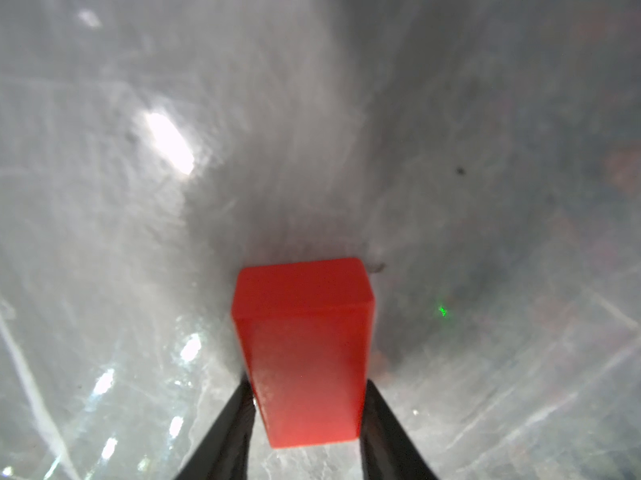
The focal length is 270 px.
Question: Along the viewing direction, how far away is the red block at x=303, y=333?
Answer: Approx. 2.4 inches

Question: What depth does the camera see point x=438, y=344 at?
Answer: Approx. 3.4 inches

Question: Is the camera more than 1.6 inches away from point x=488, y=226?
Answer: Yes

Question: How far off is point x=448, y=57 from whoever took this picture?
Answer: Approx. 1.8 inches

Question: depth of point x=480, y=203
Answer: Approx. 2.4 inches

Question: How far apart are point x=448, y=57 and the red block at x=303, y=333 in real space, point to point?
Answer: Approx. 2.2 inches

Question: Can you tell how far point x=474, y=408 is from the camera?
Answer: Approx. 4.5 inches

